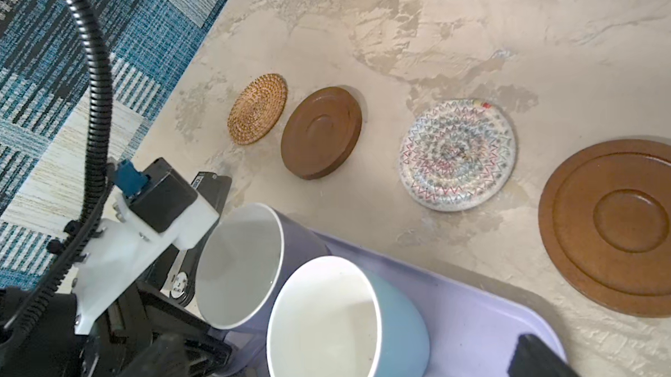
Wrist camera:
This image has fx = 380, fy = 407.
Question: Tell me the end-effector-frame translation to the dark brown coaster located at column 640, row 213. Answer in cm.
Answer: Right: 19.6cm, down: 6.3cm and forward: 14.1cm.

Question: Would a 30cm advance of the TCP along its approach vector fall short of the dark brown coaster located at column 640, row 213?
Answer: No.

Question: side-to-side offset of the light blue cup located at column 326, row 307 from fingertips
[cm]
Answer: Left: 1.3cm.

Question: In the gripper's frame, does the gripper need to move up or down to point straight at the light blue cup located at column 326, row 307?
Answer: Down.

